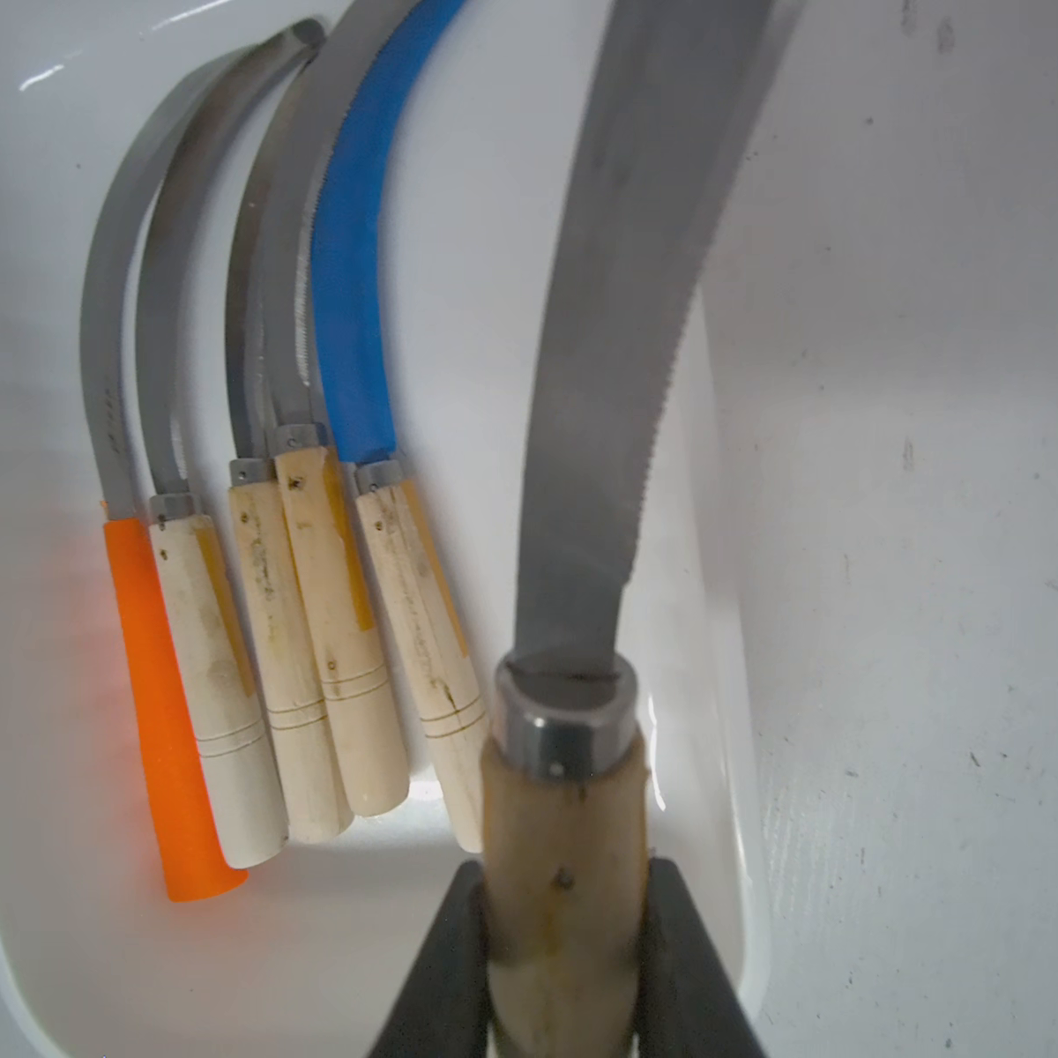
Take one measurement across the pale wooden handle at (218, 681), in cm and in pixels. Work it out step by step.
Actual size ≈ 13.0 cm
Endpoints: (179, 518), (261, 861)
Apparent size = √((261 − 179)² + (861 − 518)²) = 353 px
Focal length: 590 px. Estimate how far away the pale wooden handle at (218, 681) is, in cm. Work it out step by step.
Depth = focal length × actual size / apparent size = 590 × 13.0 / 353 = 21.7 cm
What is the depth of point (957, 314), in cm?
19.4
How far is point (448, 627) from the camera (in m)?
0.214
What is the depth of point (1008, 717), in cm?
20.8
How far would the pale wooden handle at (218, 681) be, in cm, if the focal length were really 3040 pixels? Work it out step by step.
Depth = focal length × actual size / apparent size = 3040 × 13.0 / 353 = 112.0 cm
